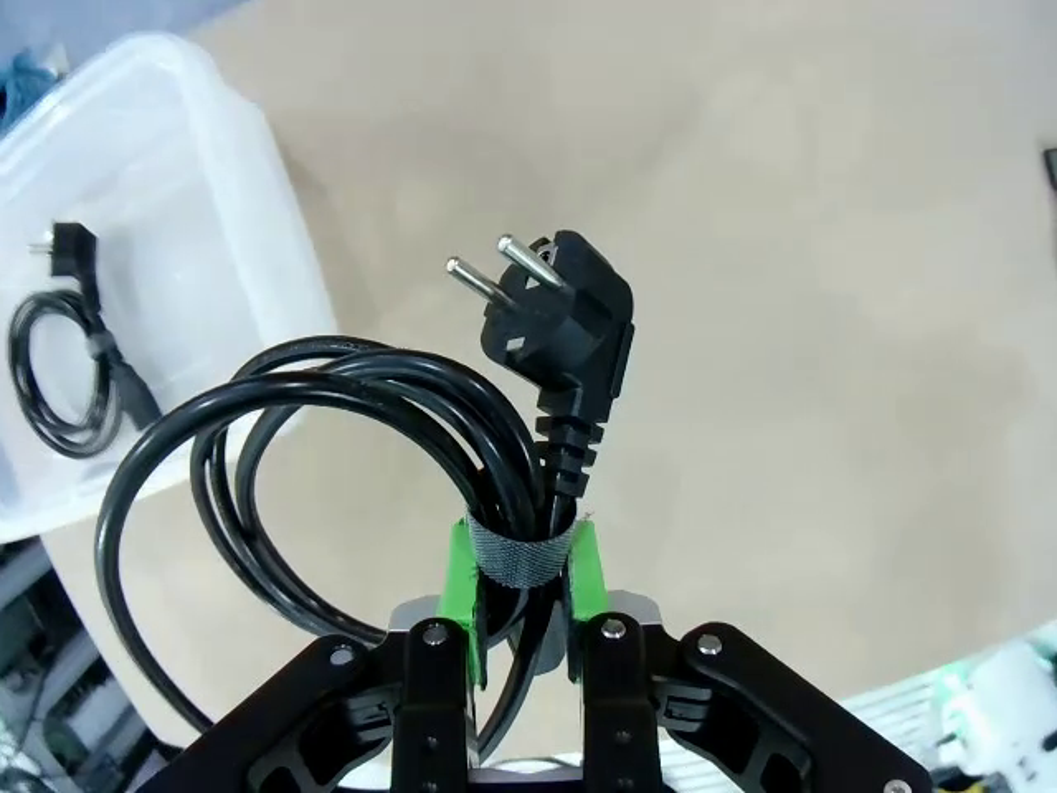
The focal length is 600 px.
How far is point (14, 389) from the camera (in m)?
0.348
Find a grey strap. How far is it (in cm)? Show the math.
Position in the image: (522, 565)
Opposite edges: (475, 549), (567, 556)
Span in pixels = √((567 - 475)² + (556 - 549)²) = 92 px
Physical span ≈ 2.1 cm
Distance = focal length · physical span / span in pixels = 600 · 2.1 / 92 = 13.7 cm
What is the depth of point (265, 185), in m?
0.290
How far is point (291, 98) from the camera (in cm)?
31.0
